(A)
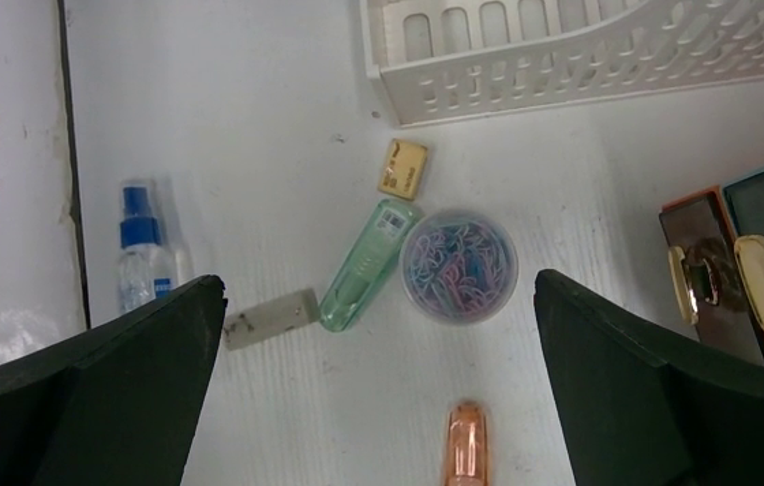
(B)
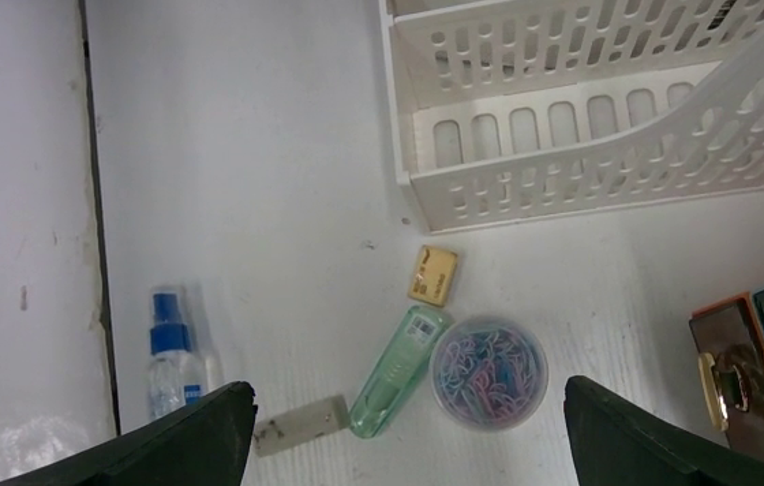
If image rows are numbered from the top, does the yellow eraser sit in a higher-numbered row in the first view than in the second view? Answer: no
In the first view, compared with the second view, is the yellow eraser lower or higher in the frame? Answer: higher
